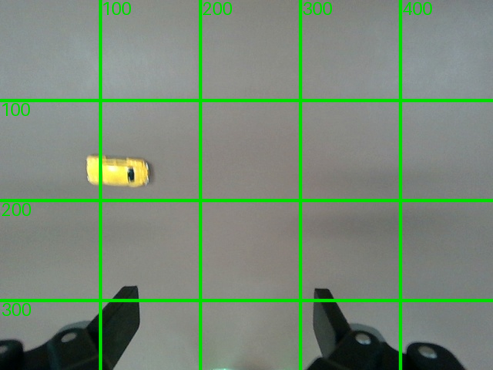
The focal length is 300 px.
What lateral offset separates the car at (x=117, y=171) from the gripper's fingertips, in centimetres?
20.5 to the left
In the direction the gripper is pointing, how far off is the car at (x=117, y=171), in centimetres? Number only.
34.2
